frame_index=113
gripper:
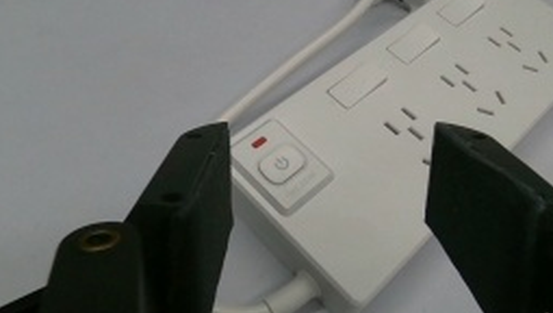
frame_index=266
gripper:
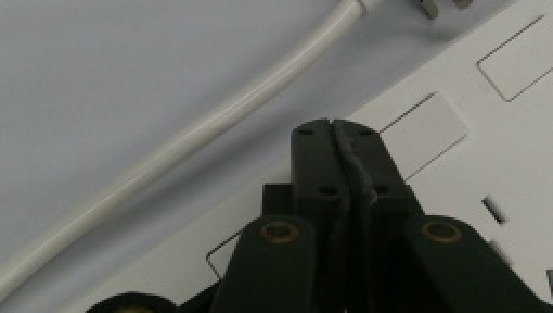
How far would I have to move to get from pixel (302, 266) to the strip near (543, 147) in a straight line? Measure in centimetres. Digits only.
9.2
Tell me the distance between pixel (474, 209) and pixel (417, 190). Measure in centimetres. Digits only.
1.6
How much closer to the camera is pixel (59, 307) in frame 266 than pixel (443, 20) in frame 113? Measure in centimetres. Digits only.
12.1
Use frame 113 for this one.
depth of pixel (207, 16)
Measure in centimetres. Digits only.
27.3
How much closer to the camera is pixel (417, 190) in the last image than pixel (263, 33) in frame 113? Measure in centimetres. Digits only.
15.2
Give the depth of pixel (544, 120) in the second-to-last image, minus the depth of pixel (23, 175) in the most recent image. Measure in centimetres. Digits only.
11.6
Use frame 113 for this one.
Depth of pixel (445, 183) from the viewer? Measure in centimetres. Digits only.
10.1
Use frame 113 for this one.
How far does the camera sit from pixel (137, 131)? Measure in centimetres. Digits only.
22.9
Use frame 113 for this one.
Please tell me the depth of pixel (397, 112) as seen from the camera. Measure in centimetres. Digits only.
21.5
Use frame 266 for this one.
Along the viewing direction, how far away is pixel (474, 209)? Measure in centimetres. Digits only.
11.8
